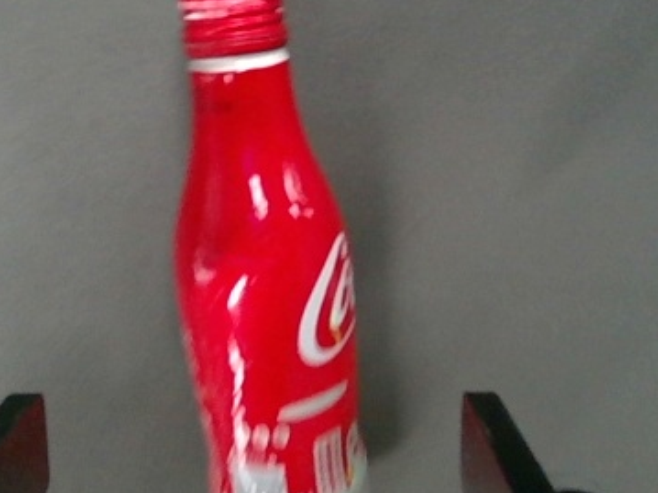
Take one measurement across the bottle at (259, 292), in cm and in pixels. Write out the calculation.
True span ≈ 4.6 cm
Edge pixels: (178, 300), (353, 283)
Span in pixels = √((353 − 178)² + (300 − 283)²) = 176 px
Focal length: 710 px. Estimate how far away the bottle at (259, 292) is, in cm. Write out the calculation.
Depth = focal length × true span / span in pixels = 710 × 4.6 / 176 = 18.6 cm
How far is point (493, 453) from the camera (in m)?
0.113
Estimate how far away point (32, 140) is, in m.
0.213
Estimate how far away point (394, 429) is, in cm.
24.8
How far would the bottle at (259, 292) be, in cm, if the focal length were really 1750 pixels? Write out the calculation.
Depth = focal length × true span / span in pixels = 1750 × 4.6 / 176 = 45.7 cm
